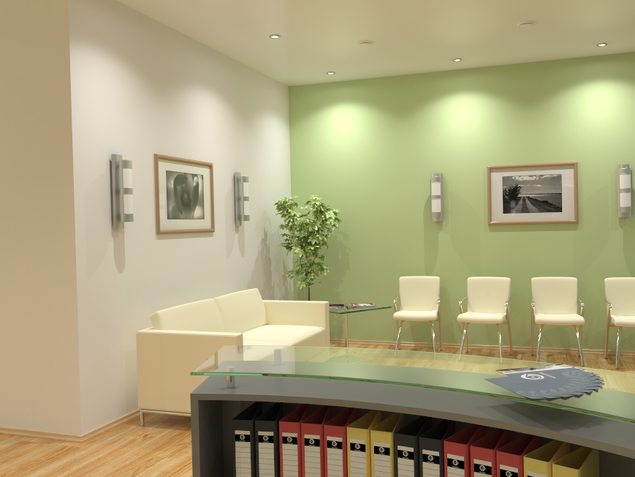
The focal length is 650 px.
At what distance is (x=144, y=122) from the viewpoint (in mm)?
5490

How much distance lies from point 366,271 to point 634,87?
371 cm

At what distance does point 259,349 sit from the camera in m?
2.12

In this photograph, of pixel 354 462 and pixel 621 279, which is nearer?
pixel 354 462

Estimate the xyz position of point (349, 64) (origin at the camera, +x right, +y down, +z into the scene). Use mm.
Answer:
(368, -1985, 7402)

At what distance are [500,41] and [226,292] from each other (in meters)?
3.82

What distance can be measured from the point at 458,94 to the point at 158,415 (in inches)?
196

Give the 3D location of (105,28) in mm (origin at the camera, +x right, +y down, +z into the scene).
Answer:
(-1641, -1622, 5031)

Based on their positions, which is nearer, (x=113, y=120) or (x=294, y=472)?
(x=294, y=472)

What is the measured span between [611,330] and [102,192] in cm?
561

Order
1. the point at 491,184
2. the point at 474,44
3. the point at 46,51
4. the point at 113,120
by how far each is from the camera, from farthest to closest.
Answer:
1. the point at 491,184
2. the point at 474,44
3. the point at 113,120
4. the point at 46,51

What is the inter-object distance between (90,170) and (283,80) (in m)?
3.84

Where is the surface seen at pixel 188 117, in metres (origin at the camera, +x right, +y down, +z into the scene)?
(-1.22, -1.15, 6.16)

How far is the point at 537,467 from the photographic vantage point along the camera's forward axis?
1.47 m

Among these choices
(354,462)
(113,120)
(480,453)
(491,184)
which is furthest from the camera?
(491,184)

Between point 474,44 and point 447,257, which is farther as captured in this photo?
point 447,257

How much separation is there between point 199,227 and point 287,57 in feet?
7.05

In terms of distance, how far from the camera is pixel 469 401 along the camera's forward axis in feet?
5.46

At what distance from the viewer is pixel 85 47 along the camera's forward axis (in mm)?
4810

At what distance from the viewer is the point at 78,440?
4.71 metres

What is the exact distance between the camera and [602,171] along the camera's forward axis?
722 cm

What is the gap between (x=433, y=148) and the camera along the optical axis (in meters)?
7.86

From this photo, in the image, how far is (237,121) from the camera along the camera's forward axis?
710 centimetres
